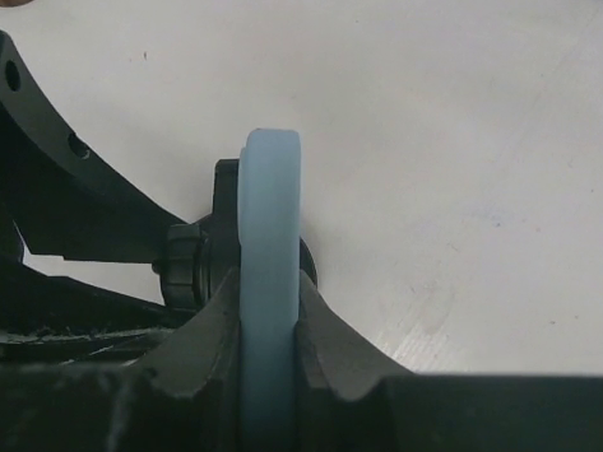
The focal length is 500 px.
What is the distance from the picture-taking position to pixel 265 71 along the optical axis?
0.41 meters

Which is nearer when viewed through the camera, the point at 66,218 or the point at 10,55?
the point at 10,55

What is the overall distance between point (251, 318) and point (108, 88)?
14.87 inches

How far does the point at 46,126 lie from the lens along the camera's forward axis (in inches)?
5.41

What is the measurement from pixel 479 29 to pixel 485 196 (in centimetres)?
13.7

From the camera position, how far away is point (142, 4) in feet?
1.41

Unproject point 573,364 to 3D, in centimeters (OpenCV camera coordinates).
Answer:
(18.9, 9.7, 35.5)

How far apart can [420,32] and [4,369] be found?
16.68 inches

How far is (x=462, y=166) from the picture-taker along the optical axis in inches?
15.14

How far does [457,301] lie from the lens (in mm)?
368

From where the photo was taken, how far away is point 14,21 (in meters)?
0.43

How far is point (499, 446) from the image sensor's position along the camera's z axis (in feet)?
0.10

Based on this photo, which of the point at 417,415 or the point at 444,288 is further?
the point at 444,288

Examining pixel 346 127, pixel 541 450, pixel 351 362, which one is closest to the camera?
pixel 541 450

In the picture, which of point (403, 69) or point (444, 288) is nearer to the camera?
point (444, 288)

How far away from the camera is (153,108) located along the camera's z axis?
410 mm

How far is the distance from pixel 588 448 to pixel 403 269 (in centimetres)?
34.8

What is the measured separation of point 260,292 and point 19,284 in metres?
0.06

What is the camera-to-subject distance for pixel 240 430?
98 millimetres

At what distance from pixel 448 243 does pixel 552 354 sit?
4.09 inches

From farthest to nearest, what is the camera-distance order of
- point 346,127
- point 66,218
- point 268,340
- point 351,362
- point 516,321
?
point 346,127 > point 516,321 > point 66,218 > point 268,340 > point 351,362

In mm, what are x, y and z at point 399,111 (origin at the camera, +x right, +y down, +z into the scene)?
(77, -90, 395)

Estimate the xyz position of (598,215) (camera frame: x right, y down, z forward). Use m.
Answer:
(0.216, -0.007, 0.371)
